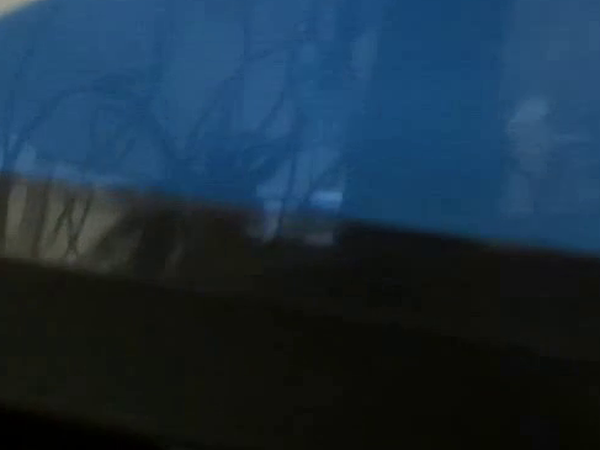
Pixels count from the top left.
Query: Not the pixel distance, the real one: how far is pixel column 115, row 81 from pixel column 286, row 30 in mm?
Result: About 16 millimeters.
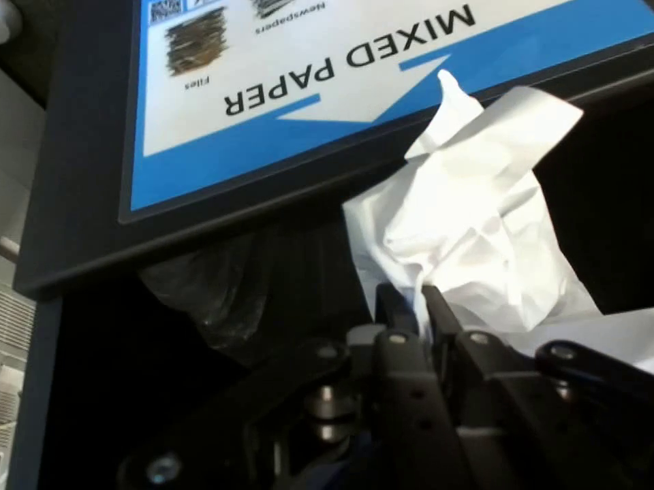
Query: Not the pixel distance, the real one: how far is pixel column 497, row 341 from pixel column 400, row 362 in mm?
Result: About 30 millimeters.
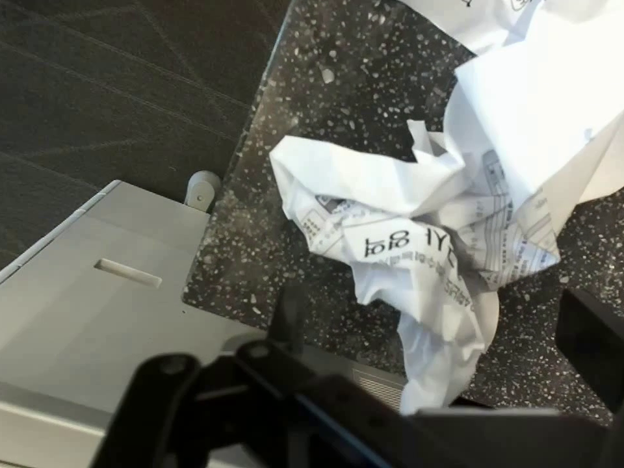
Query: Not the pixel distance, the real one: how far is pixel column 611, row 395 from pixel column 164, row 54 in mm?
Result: About 1072 millimeters.
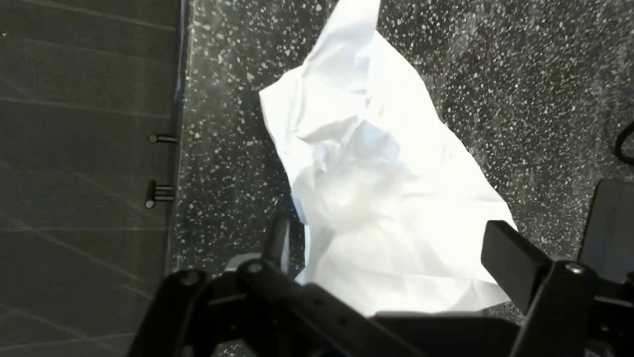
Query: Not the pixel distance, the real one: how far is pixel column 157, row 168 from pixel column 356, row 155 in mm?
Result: About 925 millimeters.
